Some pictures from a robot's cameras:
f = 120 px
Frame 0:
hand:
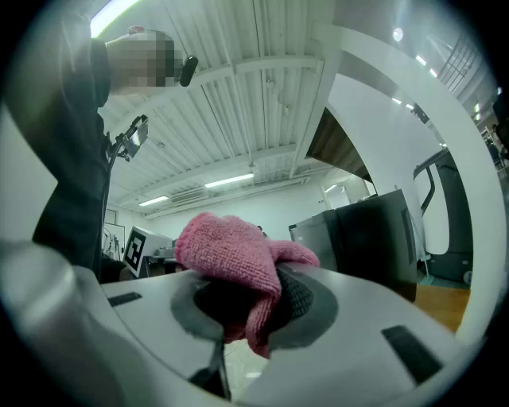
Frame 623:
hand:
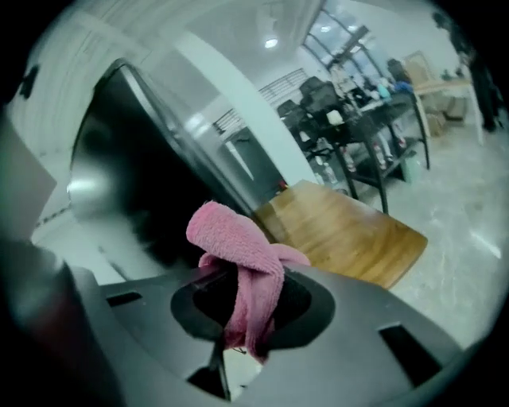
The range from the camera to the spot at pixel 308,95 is 114 centimeters.
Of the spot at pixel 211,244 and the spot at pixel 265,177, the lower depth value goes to the spot at pixel 211,244.
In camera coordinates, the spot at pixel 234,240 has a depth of 7 centimeters.
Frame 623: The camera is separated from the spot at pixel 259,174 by 140 centimeters.
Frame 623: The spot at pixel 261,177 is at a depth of 141 centimeters.
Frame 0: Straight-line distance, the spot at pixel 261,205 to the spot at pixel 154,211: 393 centimeters.
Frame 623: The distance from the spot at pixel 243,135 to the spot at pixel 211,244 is 140 centimeters.
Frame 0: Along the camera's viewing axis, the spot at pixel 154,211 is 372 centimeters out.
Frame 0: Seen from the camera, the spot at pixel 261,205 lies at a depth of 385 centimeters.
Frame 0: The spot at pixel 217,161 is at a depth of 257 centimeters.
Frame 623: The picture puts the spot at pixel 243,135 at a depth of 125 centimeters.
